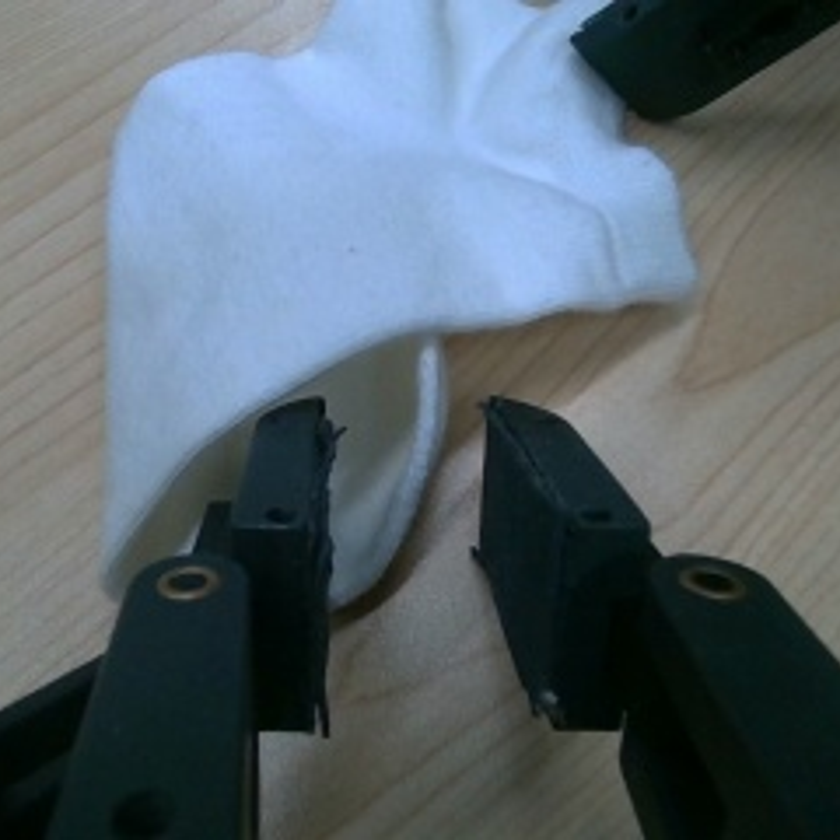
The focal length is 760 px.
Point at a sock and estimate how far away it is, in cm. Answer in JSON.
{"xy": [358, 211], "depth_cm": 9.8}
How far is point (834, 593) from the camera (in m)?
0.10
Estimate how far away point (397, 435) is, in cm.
9.2
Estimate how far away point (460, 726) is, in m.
0.10
